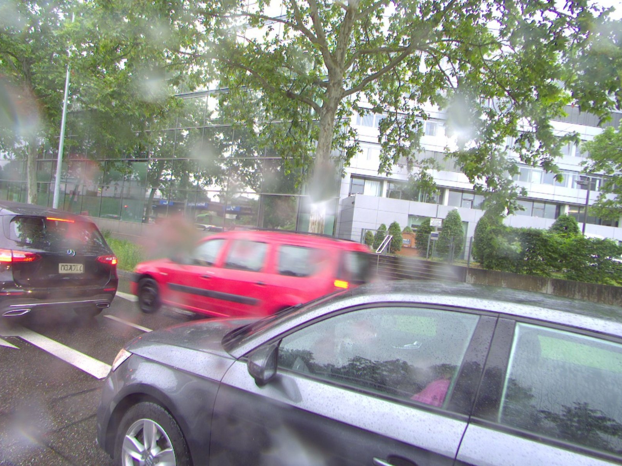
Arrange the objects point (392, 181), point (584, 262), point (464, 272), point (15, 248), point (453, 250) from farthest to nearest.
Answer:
point (392, 181) > point (453, 250) > point (464, 272) > point (584, 262) > point (15, 248)

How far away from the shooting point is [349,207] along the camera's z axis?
40262 mm

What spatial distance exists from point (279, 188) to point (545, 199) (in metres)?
33.8

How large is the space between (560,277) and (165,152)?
31.5 meters

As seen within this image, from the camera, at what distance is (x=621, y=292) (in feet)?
46.4

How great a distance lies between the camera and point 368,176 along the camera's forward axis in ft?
146

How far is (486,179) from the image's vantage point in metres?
9.03

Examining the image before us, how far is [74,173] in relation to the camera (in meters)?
45.1

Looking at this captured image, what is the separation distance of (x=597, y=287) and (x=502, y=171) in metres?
9.22

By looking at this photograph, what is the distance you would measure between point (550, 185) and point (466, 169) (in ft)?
152

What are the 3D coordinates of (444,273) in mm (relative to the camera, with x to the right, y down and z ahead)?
(6034, 1752, 17656)

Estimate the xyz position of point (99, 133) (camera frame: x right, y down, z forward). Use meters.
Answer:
(-10.19, -4.61, 18.08)

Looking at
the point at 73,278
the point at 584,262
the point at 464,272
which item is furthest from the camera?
the point at 464,272

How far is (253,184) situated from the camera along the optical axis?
34.6 metres

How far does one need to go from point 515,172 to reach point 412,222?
3127 cm

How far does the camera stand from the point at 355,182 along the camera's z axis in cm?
4659

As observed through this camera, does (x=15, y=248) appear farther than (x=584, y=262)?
No

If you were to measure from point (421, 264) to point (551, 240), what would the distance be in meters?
5.21

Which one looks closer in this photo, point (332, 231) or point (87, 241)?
point (87, 241)

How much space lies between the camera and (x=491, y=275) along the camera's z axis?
52.7 feet

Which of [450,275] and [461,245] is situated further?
[461,245]

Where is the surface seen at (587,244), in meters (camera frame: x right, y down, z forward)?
(10.34, 0.41, 14.99)

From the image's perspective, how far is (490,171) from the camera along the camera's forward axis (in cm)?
893
